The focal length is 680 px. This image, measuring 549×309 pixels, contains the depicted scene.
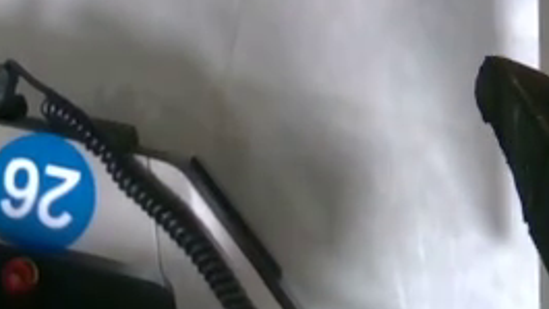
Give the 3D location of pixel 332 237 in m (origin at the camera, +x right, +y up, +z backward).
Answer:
(0.061, -0.091, -0.787)

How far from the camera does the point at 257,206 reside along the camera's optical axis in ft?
2.570

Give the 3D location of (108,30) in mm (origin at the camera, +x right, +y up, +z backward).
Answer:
(-194, 145, -768)

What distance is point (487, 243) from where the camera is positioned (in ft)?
2.560

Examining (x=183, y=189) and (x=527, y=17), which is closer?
(x=183, y=189)

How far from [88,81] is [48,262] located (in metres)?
0.291

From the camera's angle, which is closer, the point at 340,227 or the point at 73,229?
the point at 73,229

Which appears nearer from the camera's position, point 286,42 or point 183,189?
point 183,189

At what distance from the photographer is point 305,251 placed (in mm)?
789

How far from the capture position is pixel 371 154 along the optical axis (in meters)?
0.774

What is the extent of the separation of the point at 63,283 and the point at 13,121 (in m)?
0.143

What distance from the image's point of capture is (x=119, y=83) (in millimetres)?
774

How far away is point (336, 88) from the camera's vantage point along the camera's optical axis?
30.17 inches

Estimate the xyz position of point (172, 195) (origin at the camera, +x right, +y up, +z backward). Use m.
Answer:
(-0.081, -0.032, -0.531)

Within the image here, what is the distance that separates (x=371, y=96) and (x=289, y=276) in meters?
0.222

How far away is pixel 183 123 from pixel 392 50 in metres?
0.246

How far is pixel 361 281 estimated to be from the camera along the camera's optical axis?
2.597 ft

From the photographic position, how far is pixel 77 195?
54.0cm

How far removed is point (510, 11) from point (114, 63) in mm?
438

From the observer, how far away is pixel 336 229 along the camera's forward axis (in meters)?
0.785

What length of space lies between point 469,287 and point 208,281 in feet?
1.210
